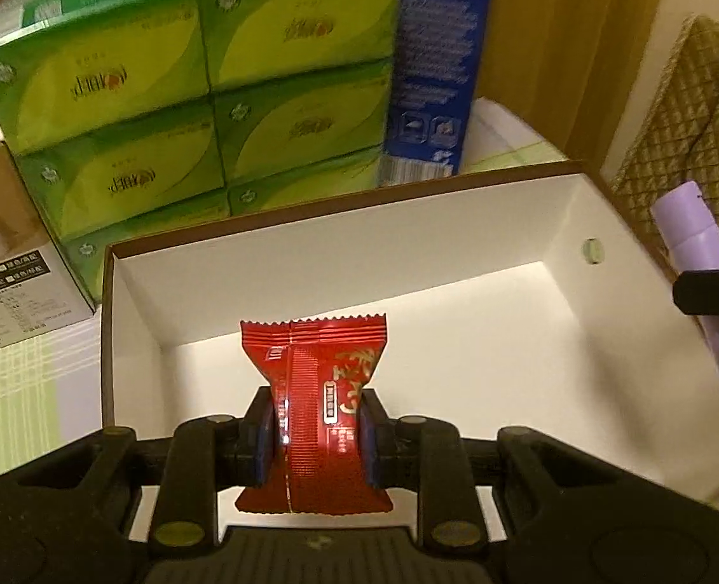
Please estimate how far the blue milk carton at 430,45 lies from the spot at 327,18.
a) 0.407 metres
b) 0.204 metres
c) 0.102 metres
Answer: c
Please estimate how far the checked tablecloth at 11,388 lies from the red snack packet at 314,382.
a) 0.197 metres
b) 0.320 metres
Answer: b
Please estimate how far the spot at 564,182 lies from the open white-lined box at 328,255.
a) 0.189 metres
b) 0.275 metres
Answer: a
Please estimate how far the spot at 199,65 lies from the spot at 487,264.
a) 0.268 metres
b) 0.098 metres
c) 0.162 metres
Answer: a
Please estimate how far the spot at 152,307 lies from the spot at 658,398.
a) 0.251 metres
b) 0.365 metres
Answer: b
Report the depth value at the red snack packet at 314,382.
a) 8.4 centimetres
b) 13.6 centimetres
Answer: b
